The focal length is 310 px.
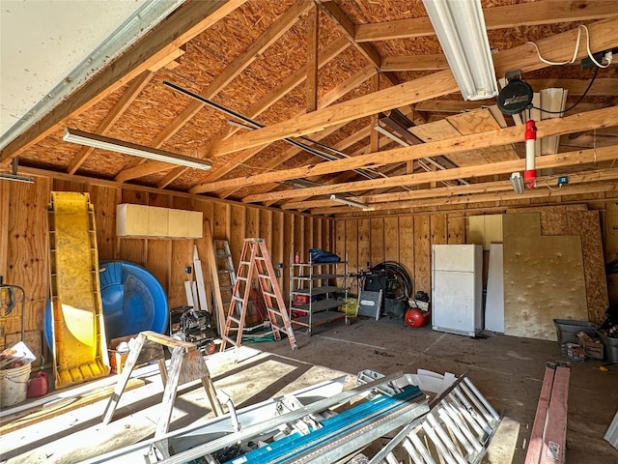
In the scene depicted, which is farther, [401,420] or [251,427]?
[401,420]

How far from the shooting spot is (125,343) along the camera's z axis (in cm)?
391

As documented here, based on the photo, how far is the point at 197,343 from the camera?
4.45m

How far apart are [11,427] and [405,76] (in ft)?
16.4

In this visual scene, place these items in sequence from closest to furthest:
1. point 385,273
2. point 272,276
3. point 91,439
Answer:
1. point 91,439
2. point 272,276
3. point 385,273

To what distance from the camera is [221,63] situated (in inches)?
113

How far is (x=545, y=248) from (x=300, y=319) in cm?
489

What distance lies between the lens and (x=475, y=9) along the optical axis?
1.13 meters

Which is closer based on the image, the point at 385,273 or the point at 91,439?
the point at 91,439

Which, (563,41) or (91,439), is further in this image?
(91,439)

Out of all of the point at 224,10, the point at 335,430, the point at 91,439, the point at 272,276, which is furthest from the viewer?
the point at 272,276

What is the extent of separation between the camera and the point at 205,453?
4.98ft

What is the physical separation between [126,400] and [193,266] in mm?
2520

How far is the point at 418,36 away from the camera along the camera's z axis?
246cm

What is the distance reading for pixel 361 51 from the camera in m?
2.81

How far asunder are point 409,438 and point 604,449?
1.78 meters

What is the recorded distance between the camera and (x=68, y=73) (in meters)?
1.32

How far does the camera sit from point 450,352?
481 cm

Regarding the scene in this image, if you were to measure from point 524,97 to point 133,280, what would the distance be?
495cm

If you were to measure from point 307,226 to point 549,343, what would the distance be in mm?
5450

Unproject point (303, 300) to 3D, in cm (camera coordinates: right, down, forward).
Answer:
(-12, 150, 684)

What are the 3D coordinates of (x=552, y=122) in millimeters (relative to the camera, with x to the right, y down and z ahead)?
(2017, -907, 2561)

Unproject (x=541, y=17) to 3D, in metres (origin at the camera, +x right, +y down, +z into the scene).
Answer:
(1.48, -1.36, 1.97)
